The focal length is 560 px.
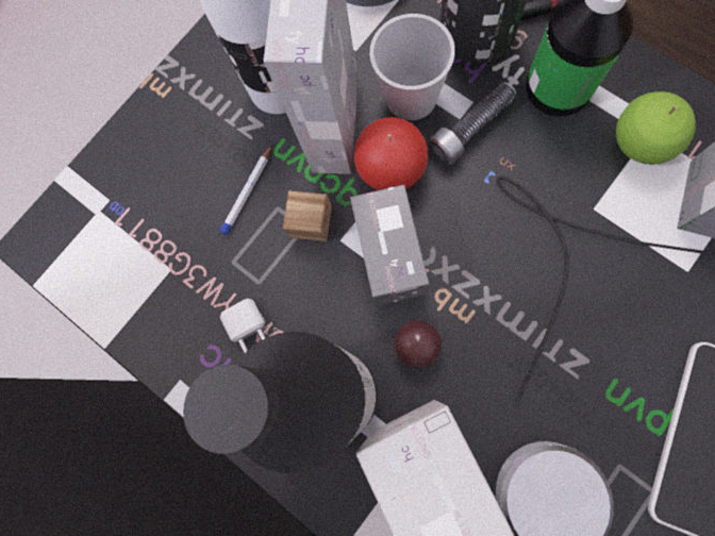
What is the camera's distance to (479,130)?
51.2 cm

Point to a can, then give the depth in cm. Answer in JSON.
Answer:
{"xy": [553, 492], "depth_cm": 42.3}

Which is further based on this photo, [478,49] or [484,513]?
[478,49]

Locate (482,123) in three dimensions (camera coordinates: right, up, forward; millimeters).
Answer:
(115, 133, 509)

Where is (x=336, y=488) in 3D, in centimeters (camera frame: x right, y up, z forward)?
(-1.8, -18.7, 47.1)

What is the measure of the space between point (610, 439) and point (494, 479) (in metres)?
0.10

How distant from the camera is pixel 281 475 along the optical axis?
47.7cm

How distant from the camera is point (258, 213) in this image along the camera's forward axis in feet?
1.74

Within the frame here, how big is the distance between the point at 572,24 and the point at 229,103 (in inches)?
12.70

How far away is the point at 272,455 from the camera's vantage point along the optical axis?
274mm

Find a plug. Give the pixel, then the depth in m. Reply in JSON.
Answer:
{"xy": [537, 7], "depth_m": 0.535}

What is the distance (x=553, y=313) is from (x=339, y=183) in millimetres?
228

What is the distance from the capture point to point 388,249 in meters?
0.46

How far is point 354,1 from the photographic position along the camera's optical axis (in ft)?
1.84

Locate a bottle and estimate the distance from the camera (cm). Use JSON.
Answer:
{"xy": [283, 403], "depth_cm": 22.0}

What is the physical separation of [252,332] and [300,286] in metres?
0.06

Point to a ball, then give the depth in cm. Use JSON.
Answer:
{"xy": [417, 344], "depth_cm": 45.1}

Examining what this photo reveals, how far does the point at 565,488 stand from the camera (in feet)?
1.39

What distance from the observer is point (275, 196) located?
53.1 centimetres
